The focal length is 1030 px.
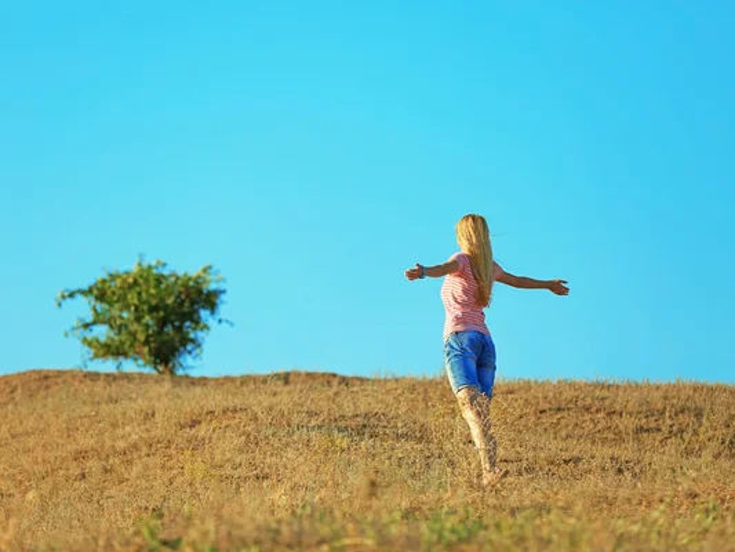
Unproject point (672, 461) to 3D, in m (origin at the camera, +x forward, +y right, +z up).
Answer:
(13.76, 4.07, -2.48)

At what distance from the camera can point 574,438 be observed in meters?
15.7

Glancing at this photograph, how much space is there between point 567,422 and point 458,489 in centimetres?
696

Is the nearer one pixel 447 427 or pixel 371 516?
pixel 371 516

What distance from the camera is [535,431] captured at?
16.1 m

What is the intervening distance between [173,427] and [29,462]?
2.28 m

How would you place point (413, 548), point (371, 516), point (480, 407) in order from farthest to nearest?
point (480, 407) → point (371, 516) → point (413, 548)

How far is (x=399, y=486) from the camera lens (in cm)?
1044

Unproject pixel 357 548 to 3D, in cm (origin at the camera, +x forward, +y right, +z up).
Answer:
(567, -5, -150)

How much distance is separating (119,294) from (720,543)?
96.6 feet

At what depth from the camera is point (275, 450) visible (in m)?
14.1

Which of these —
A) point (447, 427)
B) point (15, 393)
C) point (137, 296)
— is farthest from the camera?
point (137, 296)

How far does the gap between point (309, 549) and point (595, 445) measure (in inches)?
403

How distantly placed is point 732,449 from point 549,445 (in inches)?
113

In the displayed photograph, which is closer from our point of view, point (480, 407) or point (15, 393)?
point (480, 407)

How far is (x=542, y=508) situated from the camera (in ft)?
27.6

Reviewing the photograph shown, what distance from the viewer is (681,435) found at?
15887 mm

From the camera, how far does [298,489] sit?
441 inches

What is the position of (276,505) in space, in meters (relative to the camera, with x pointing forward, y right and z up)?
(9.38, -0.83, -2.10)

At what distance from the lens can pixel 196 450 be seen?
14698 mm

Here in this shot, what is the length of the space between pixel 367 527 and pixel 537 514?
2.24m

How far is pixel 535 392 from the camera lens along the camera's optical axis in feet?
60.9
